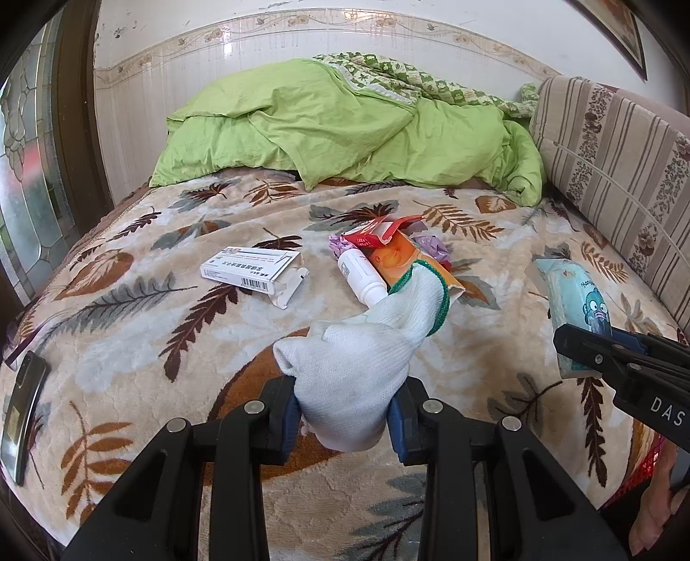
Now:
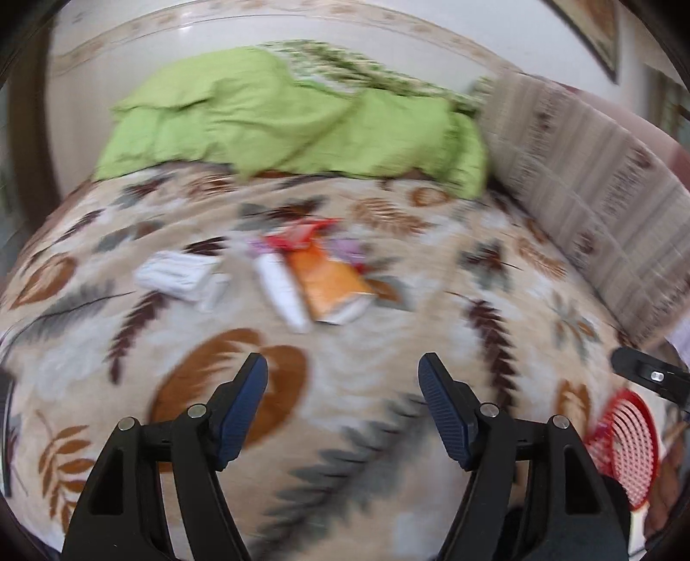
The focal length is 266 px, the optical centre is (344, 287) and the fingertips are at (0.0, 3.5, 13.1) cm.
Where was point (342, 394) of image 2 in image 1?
[443, 393]
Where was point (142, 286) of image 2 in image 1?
[209, 279]
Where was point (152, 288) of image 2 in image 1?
[221, 281]
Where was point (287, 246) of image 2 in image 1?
[370, 243]
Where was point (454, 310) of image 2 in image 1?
[540, 309]
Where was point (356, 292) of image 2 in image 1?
[452, 285]
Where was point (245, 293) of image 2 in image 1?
[327, 290]
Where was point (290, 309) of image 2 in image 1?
[378, 306]
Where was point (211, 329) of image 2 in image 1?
[292, 325]
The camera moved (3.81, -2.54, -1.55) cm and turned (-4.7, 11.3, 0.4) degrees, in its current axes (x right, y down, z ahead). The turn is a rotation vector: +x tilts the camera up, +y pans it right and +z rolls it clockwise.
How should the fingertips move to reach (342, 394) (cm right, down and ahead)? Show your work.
Same point in image 1: (443, 393)
Lens distortion: too large to triangulate
Depth ≈ 20.5 cm
Right of the camera ≈ -0.2 cm
Down from the camera ≈ 8.7 cm
From the fingertips = (right, down, depth) - fingertips = (-0.2, 8.7, 20.5) - (0.0, 3.5, 13.1) = (-0.2, 5.2, 7.4) cm
Would closing now pinch that exact spot? no
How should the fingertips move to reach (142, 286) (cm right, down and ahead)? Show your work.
Same point in image 1: (209, 279)
Lens distortion: large, but it mostly cancels out here
Without the rotation = (209, 279) rotated by (4.7, -11.3, -0.4) degrees = (133, 256)
Shift in y = 256 - 286 = -30 px
Pixels from centre = 256 - 287 = -31 px
Depth = (focal length * move down - pixels from centre * move ahead) / shift = (266 * (-2.54) - (-31) * (-1.55)) / (-30) = (-675.64 - 48.05) / (-30) = -723.69 / (-30) = 24.1 cm
Right of the camera ≈ -23.2 cm
Down from the camera ≈ -0.1 cm
From the fingertips = (right, down, depth) - fingertips = (-23.2, -0.1, 24.1) - (0.0, 3.5, 13.1) = (-23.2, -3.6, 11.0) cm
Would closing now pinch that exact spot? no
